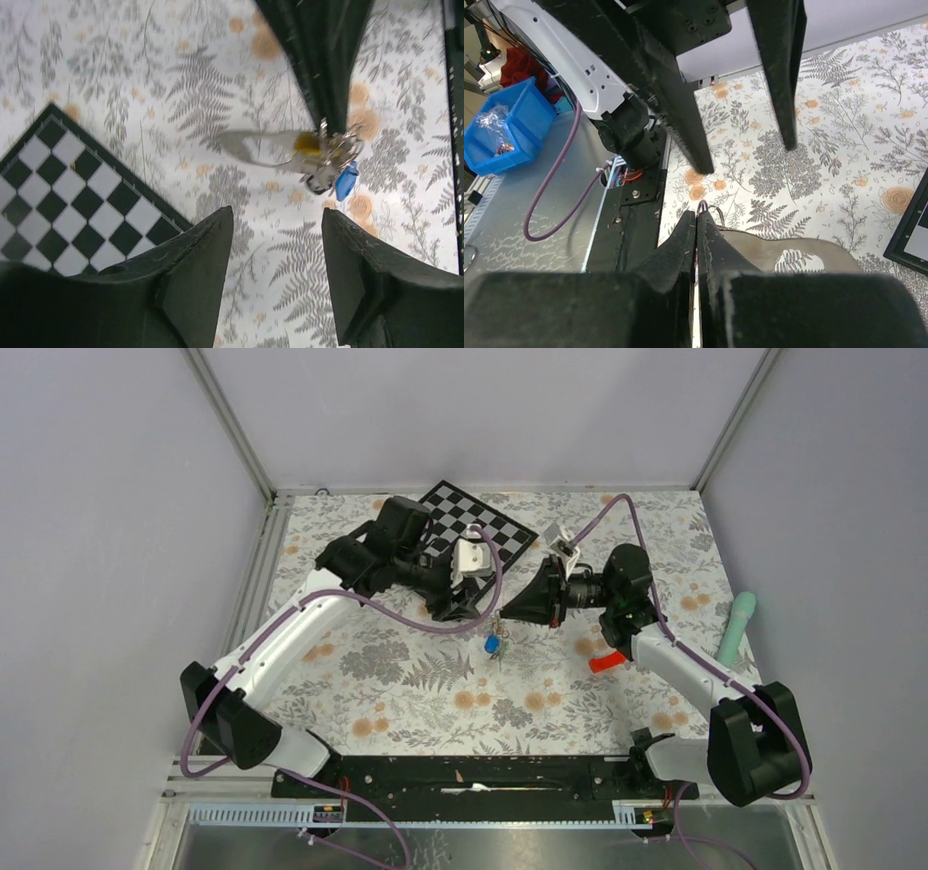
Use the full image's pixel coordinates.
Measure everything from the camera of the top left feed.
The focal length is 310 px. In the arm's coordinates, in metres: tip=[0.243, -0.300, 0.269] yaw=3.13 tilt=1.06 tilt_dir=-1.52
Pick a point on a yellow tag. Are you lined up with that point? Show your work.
Yellow tag: pixel (306, 142)
Going straight down, the gripper lands at: (298, 228)
Gap right in the image ≈ 0.014 m
Gap up in the image ≈ 0.044 m
Image right, in the arm's axes = (cos(yaw), sin(yaw)) = (cos(3.13), sin(3.13)) = (-1.000, 0.012)
Image up, in the arm's axes = (-sin(yaw), cos(yaw)) = (-0.012, -1.000)
Move = gap right * image right + gap up * image up = 0.014 * (-1.000, 0.012) + 0.044 * (-0.012, -1.000) = (-0.015, -0.044) m
New position = tip + move = (0.243, -0.300) + (-0.015, -0.044) = (0.228, -0.344) m
Length of the move = sqrt((-0.015)^2 + (-0.044)^2) = 0.046 m
Lined up (within 0.02 m)? 0.046 >= 0.02, so no
